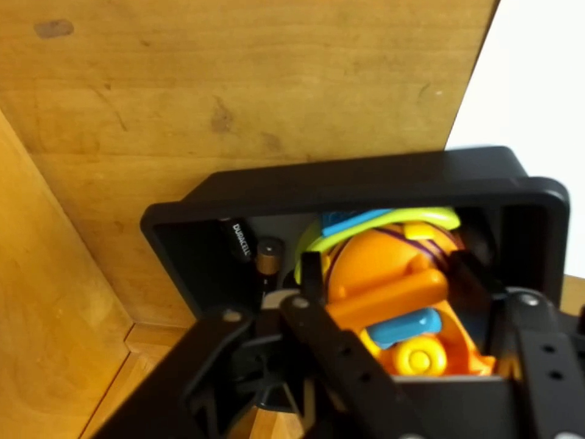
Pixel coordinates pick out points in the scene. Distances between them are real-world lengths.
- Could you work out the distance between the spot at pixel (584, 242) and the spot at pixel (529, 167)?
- Somewhere around 2.1 in.
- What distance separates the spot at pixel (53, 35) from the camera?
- 8.1 in from the camera.
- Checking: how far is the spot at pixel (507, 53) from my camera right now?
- Roughly 6.4 in from the viewpoint.
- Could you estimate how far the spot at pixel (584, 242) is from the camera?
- 8.2 in, roughly.
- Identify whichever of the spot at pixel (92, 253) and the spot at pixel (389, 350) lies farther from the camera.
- the spot at pixel (92, 253)
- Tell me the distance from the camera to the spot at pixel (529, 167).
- Approximately 7.4 in.
